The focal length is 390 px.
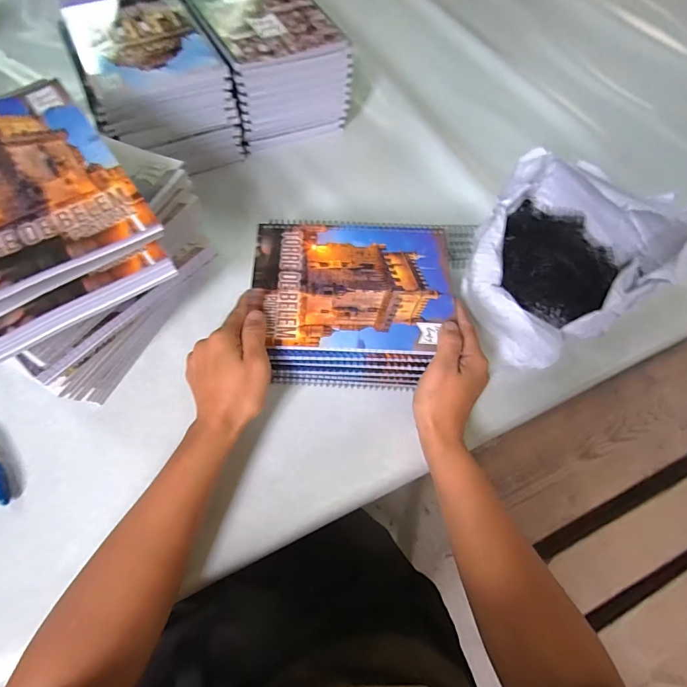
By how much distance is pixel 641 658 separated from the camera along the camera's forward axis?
88.8cm

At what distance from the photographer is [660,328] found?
19.42 inches

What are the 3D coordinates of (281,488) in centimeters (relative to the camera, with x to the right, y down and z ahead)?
(-5.8, 13.3, 35.0)

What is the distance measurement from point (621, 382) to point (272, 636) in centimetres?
117.2

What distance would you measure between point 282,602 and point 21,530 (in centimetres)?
25.0

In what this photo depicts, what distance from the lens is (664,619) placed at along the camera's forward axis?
912 mm

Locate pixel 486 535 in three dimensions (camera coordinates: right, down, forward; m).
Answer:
(0.110, 0.151, 0.309)

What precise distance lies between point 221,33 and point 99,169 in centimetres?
31.2

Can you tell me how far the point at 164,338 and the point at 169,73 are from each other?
30.1 centimetres

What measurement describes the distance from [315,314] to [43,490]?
0.29 m

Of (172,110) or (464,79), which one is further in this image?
(464,79)

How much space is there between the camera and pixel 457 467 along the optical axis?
0.33 meters

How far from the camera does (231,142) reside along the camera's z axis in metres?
0.52

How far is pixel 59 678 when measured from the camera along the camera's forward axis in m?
0.22

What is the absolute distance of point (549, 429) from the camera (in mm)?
1078

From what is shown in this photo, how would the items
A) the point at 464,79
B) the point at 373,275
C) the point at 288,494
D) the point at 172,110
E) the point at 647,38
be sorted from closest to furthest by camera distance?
the point at 288,494 → the point at 373,275 → the point at 172,110 → the point at 464,79 → the point at 647,38

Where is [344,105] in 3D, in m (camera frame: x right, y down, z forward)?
(-0.001, -0.332, 0.564)

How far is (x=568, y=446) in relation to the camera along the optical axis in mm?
1062

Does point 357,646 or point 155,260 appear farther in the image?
point 357,646

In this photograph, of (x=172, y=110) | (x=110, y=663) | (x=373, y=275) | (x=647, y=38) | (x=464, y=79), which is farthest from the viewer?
(x=647, y=38)

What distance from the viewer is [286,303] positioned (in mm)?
370

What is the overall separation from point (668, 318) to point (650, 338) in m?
0.03

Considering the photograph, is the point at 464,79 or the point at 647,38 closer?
the point at 464,79
